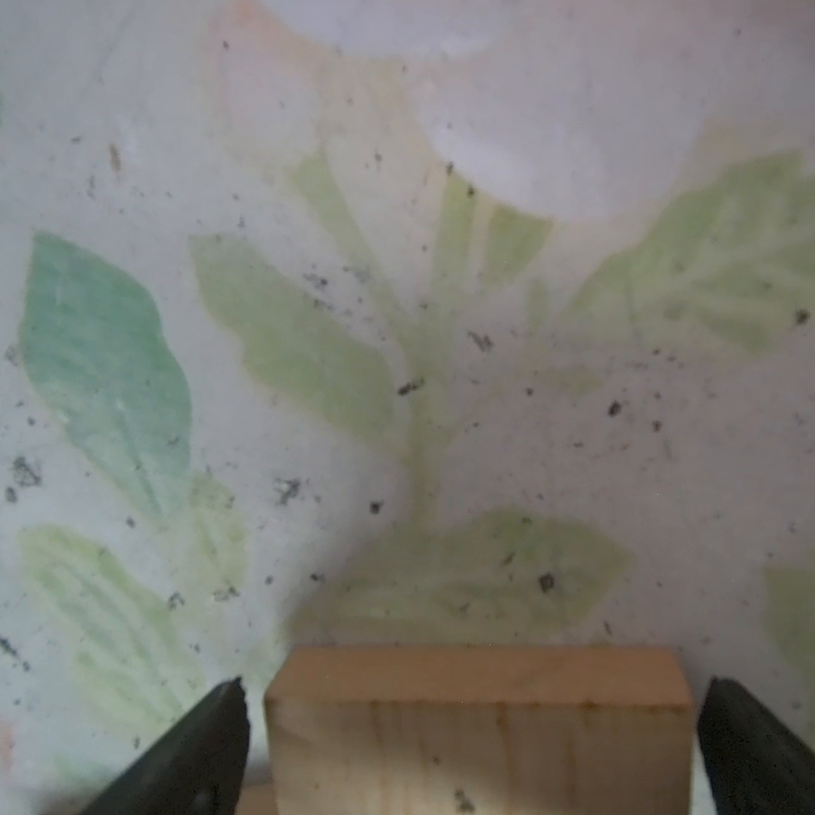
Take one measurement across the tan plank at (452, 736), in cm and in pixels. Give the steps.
Real span ≈ 7.3 cm
Opposite edges: (268, 735), (692, 738)
Apparent span = √((692 − 268)² + (738 − 735)²) = 424 px
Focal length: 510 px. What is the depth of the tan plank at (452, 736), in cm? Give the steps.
Depth = focal length × real span ÷ apparent span = 510 × 7.3 ÷ 424 = 8.8 cm
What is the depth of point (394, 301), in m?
0.091
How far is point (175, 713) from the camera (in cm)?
11.2
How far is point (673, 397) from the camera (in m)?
0.090
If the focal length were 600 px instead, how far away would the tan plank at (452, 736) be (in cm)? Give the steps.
Depth = focal length × real span ÷ apparent span = 600 × 7.3 ÷ 424 = 10.3 cm
